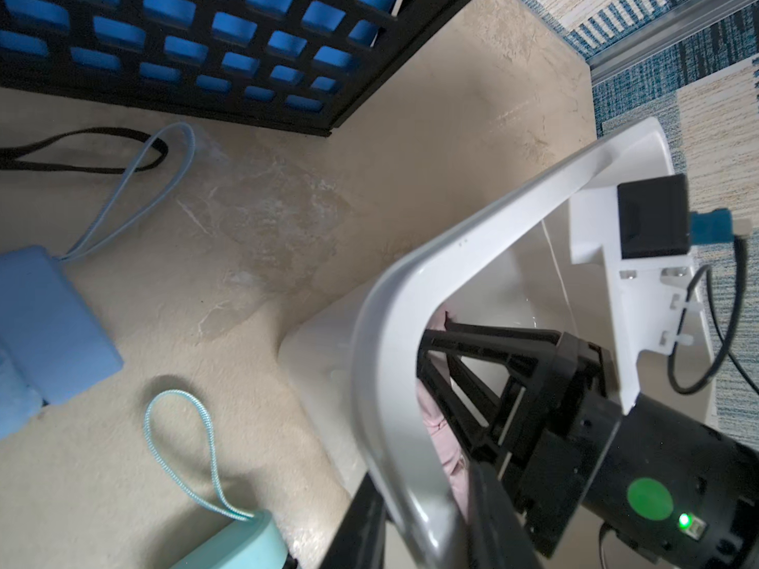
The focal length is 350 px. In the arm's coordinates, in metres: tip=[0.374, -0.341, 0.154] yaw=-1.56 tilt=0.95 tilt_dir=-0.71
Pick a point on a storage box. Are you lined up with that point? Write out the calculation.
Storage box: at (489, 217)
Where the gripper would land, going straight down: (269, 421)
Offset right in the picture: about 0.017 m
Offset up in the picture: about 0.075 m
Picture right, in the arm's axes = (cos(yaw), sin(yaw)) = (cos(-1.56), sin(-1.56)) = (0.011, -1.000)
Picture up, in the arm's axes = (-sin(yaw), cos(yaw)) = (1.000, 0.011)
Move = offset right * picture right + offset up * picture up = 0.017 * (0.011, -1.000) + 0.075 * (1.000, 0.011) = (0.075, -0.016) m
New position = tip + move = (0.374, -0.341) + (0.075, -0.016) = (0.449, -0.357) m
Length of the move = sqrt(0.075^2 + (-0.016)^2) = 0.077 m
Lined up (within 0.02 m)? 0.077 >= 0.02, so no
